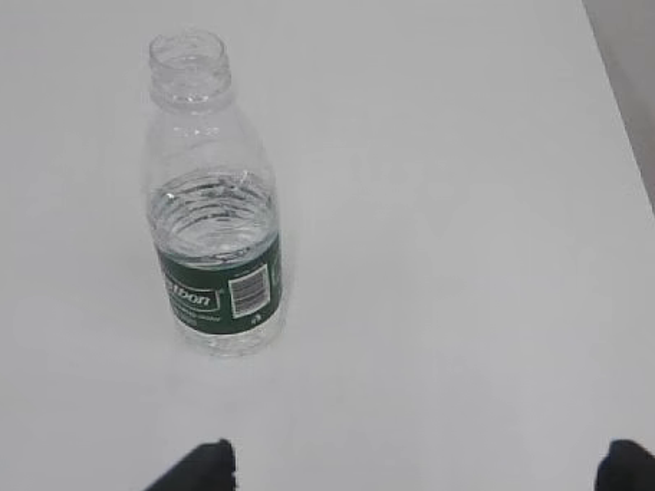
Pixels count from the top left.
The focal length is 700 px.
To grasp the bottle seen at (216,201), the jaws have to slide left.
